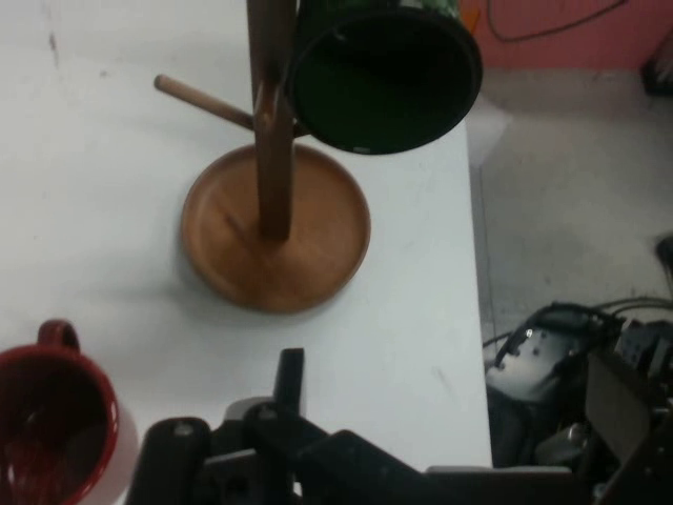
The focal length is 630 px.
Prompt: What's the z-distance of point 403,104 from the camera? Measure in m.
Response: 0.348

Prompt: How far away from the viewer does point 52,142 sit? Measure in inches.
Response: 22.1

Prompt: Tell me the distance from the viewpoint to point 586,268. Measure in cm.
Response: 128.3

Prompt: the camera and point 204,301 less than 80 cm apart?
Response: Yes.

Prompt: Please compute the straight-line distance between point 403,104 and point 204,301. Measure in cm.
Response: 24.3

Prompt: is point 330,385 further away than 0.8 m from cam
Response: No.

